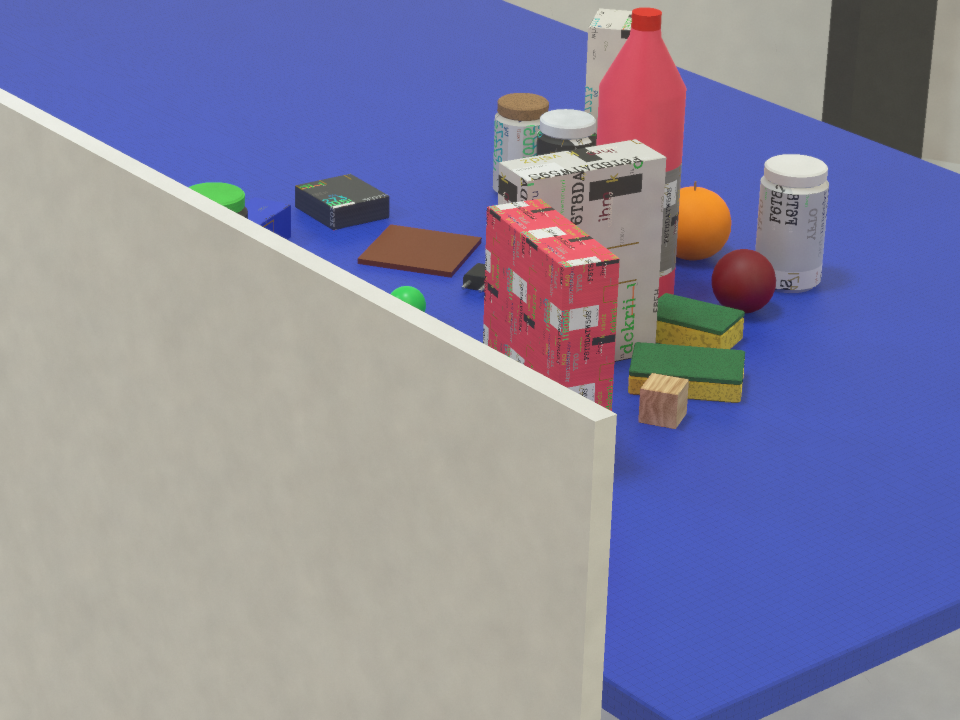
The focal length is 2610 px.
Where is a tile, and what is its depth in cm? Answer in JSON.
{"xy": [420, 250], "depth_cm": 281.8}
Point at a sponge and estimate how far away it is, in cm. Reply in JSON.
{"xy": [697, 323], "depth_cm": 259.6}
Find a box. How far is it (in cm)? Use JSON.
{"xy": [551, 297], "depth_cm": 230.4}
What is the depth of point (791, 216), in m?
2.711
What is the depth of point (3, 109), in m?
2.354
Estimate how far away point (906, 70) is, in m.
5.270
